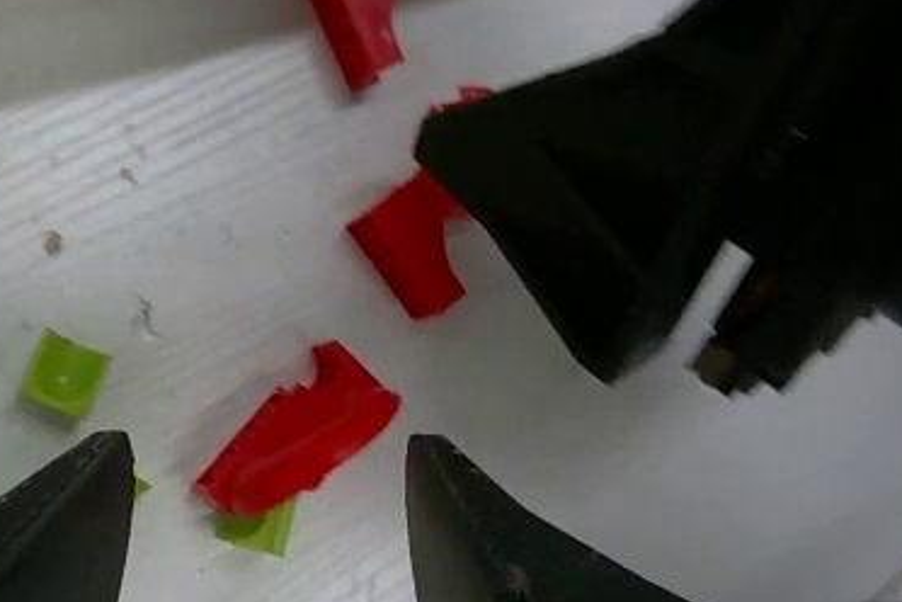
How far into the scene is the red lego at x=299, y=435, counting from the camera in cm?
21.2
How long is the red lego at x=299, y=435, as best you can tell in cm?
4.7
